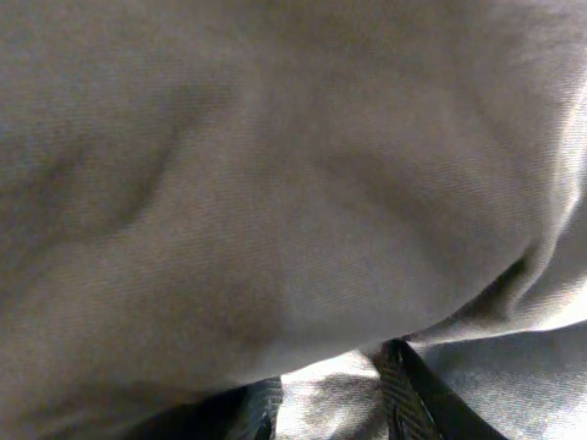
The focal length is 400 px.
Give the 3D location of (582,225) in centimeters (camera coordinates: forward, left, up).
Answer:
(9.8, -7.7, -0.1)

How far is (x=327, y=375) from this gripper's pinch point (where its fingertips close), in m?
0.005

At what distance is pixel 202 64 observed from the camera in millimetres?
72

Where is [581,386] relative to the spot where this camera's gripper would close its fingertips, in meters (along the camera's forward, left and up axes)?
(0.007, -0.072, -0.013)

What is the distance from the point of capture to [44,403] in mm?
73

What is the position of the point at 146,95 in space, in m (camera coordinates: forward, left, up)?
(0.071, 0.025, 0.021)

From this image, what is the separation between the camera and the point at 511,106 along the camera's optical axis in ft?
0.290

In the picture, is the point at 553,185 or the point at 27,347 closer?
the point at 27,347

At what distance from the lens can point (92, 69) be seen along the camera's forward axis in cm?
6.8

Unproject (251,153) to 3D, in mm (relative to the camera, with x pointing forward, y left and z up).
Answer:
(76, 8, 13)

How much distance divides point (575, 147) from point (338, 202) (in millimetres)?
66

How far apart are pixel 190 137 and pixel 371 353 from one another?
0.209 feet

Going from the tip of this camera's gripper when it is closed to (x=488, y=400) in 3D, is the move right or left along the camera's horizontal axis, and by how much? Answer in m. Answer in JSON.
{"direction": "right", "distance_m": 0.044}

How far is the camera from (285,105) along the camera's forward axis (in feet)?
0.256

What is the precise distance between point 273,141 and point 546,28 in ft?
0.230

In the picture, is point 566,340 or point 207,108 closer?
point 207,108

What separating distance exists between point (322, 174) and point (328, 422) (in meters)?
0.063

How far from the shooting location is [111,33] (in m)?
0.067

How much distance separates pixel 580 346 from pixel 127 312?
11.5 cm

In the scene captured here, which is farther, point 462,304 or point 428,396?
point 462,304

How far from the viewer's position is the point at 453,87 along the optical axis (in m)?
0.086

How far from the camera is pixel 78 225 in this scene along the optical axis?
0.073m

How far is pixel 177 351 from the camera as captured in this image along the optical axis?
0.248 feet

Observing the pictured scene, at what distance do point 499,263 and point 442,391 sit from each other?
1.56 inches
